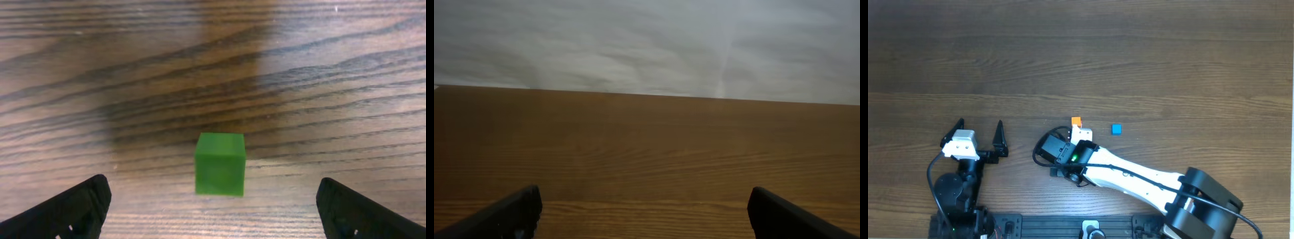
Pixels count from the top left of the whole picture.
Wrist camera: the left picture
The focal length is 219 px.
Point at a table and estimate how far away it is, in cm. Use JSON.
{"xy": [332, 80], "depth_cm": 11.7}
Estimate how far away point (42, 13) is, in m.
0.117
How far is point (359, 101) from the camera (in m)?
0.120
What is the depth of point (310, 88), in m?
0.120
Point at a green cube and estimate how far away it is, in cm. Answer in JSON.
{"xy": [220, 163], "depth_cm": 10.7}
